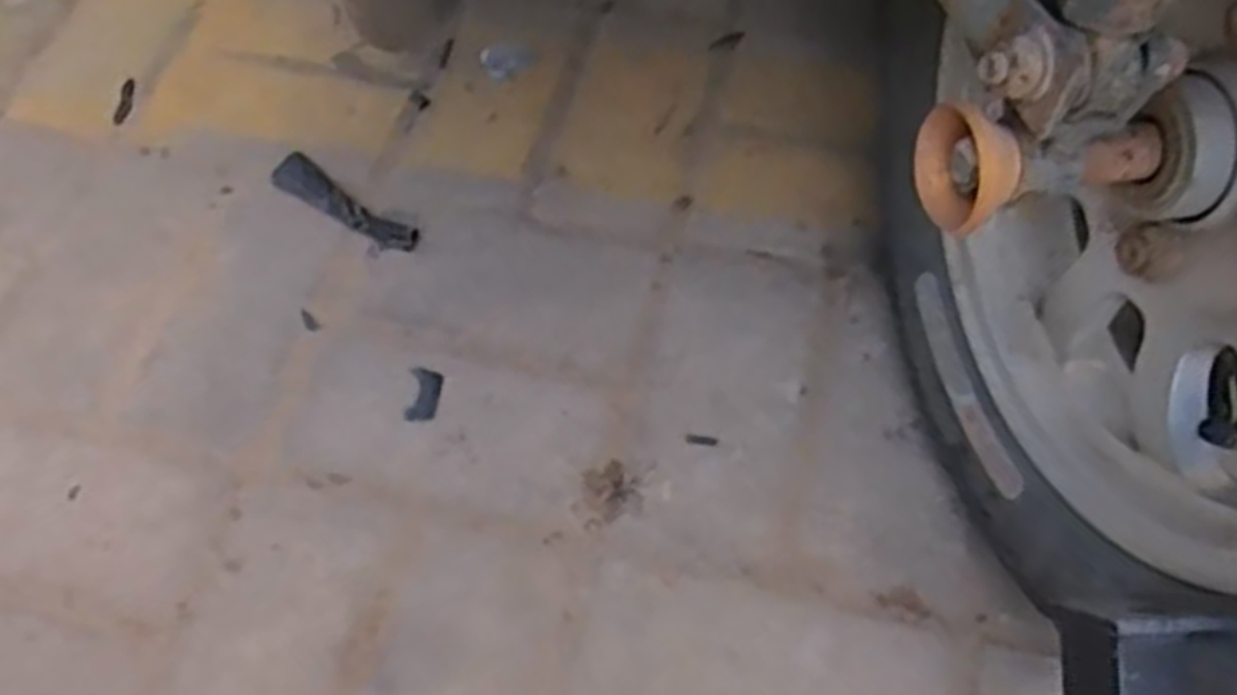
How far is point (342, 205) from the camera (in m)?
0.683
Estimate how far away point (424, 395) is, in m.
0.628
